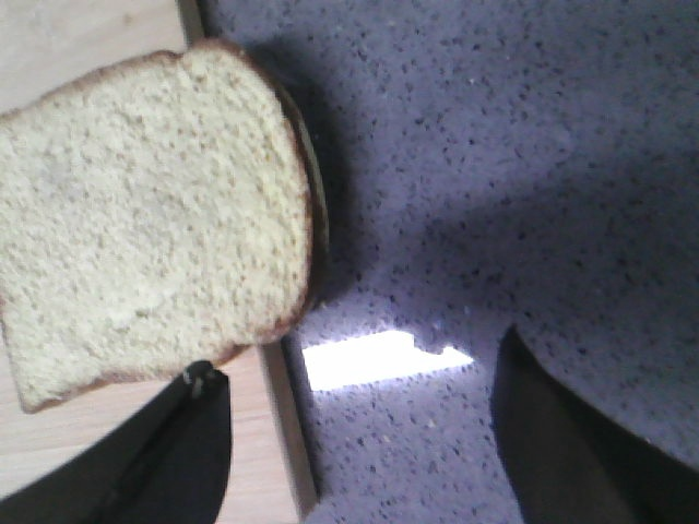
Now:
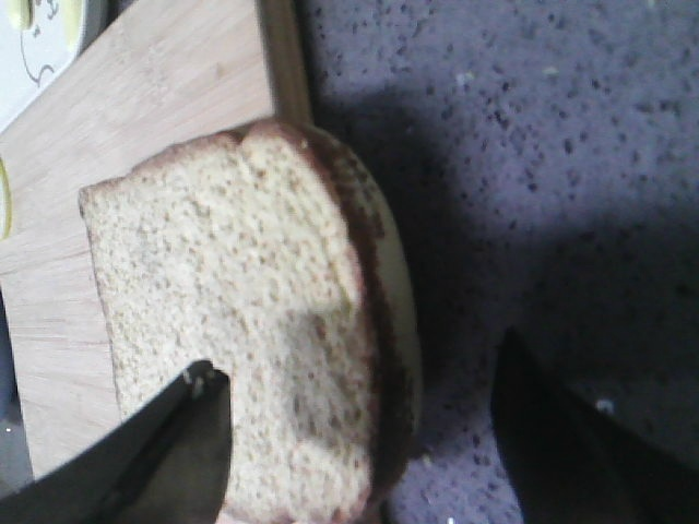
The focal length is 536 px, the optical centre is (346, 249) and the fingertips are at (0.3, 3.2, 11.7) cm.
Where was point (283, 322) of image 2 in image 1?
[224, 190]
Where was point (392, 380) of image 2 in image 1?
[317, 212]
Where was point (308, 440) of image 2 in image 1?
[251, 275]
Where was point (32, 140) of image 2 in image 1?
out of view
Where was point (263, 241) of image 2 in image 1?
[203, 131]
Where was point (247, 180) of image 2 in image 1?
[186, 86]
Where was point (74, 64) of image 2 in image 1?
out of view
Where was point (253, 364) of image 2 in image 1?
[194, 233]
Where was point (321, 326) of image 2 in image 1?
[260, 184]
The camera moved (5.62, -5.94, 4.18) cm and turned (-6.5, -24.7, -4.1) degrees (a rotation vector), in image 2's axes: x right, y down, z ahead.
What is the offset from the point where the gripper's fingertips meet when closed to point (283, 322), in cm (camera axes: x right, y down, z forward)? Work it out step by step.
Same point in image 1: (224, 190)
Lens distortion: small
With the camera's turn undone = (224, 190) rotated by (6.5, 24.7, 4.1) degrees = (466, 126)
Parallax in y = 126 - 322 = -196 px
Pixels from centre = 126 - 249 = -123 px
Depth = (focal length * move down - pixels from centre * move ahead) / parallax = (536 * (-5.94) - (-123) * 4.18) / (-196) = (-3183.84 - (-514.14)) / (-196) = -2669.7 / (-196) = 13.6 cm
Right of the camera = (x - centre x) * depth / focal length = (283 - 346) * 13.6 / 536 = -1.6 cm
Down from the camera = (y - centre y) * depth / focal length = (322 - 249) * 13.6 / 536 = 1.9 cm
From the fingertips = (right, down, depth) - fingertips = (-1.6, 1.9, 13.6) - (0.3, 3.2, 11.7) = (-1.9, -1.3, 1.9) cm
Between the fingers? no
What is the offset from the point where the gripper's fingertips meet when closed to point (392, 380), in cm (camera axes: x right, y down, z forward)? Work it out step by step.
Same point in image 1: (317, 212)
Lens distortion: small
With the camera's turn undone = (317, 212) rotated by (6.5, 24.7, 4.1) degrees = (565, 151)
Parallax in y = 151 - 380 = -229 px
Pixels from centre = 151 - 249 = -98 px
Depth = (focal length * move down - pixels from centre * move ahead) / parallax = (536 * (-5.94) - (-98) * 4.18) / (-229) = (-3183.84 - (-409.64)) / (-229) = -2774.2 / (-229) = 12.1 cm
Right of the camera = (x - centre x) * depth / focal length = (392 - 346) * 12.1 / 536 = 1.0 cm
Down from the camera = (y - centre y) * depth / focal length = (380 - 249) * 12.1 / 536 = 3.0 cm
From the fingertips = (right, down, depth) - fingertips = (1.0, 3.0, 12.1) - (0.3, 3.2, 11.7) = (0.7, -0.2, 0.4) cm
Between the fingers? maybe
